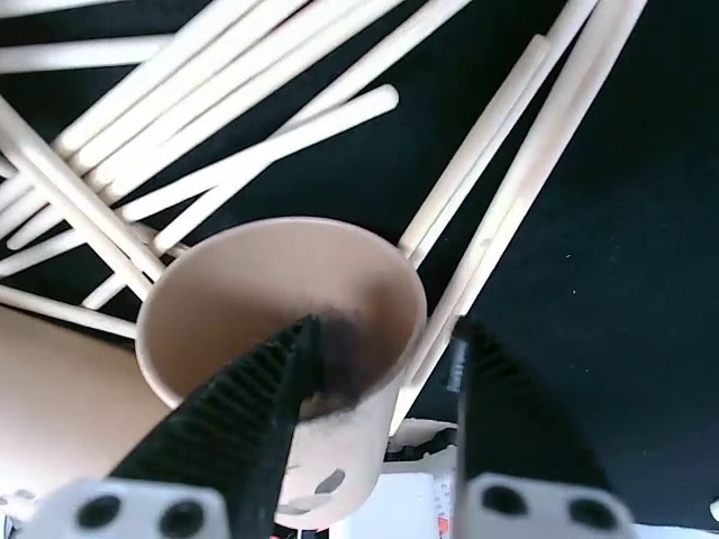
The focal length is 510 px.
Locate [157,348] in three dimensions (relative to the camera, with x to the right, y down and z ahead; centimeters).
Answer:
(-5.2, 2.3, 13.6)

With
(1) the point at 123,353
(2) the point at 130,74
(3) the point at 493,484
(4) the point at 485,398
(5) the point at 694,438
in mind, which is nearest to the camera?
(3) the point at 493,484

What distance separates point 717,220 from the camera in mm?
159

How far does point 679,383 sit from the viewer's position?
220 millimetres

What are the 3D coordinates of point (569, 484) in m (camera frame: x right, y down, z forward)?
(0.034, 0.035, 0.080)

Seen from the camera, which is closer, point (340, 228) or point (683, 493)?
point (340, 228)

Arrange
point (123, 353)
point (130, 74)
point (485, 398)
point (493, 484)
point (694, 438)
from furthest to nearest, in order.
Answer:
point (694, 438), point (123, 353), point (130, 74), point (485, 398), point (493, 484)

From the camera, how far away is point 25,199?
0.147 meters

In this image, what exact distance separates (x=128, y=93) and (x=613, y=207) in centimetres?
14.0

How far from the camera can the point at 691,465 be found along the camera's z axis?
273mm

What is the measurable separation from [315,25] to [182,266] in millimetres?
77

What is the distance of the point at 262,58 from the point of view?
0.397ft

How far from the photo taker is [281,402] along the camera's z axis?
0.344ft

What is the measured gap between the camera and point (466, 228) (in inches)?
6.45

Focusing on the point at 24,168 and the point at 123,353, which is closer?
the point at 24,168

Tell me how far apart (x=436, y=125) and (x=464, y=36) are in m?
0.024

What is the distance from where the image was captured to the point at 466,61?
0.412 ft

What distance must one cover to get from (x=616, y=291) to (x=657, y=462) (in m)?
0.148

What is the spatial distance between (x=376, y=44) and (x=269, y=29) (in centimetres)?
2.6

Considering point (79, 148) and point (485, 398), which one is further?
point (79, 148)

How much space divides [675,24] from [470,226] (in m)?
0.073

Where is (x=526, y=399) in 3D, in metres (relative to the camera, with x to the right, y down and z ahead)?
(0.034, 0.027, 0.101)

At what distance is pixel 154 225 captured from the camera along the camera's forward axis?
0.162m
